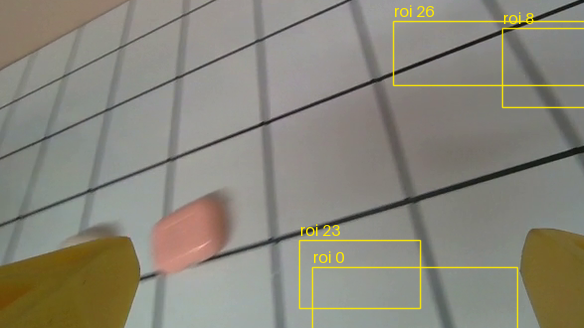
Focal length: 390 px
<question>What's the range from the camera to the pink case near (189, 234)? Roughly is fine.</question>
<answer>Somewhere near 287 millimeters.</answer>
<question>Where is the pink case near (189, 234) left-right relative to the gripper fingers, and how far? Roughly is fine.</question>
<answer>97 millimeters left to line up with the pink case near (189, 234).</answer>
